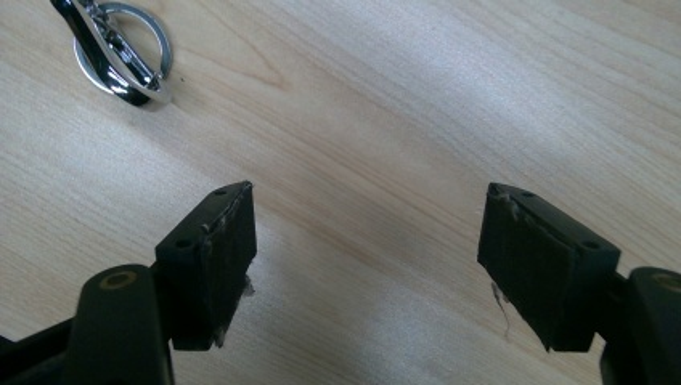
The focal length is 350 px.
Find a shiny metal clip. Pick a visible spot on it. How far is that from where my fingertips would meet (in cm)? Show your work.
Where the fingertips would meet: pixel (367, 212), depth ≈ 11.2 cm
Shiny metal clip: pixel (114, 68), depth ≈ 10.2 cm
Ahead = object depth − fingertip depth = 10.2 − 11.2 = -1.0 cm
Right of the fingertips ≈ -7.5 cm
Down from the fingertips ≈ -4.3 cm
Straight-line distance = √(ahead² + right² + down²) = √((-1.0)² + (-7.5)² + (-4.3)²) = 8.7 cm
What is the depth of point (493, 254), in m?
0.093
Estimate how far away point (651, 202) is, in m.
0.132
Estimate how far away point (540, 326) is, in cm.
7.5
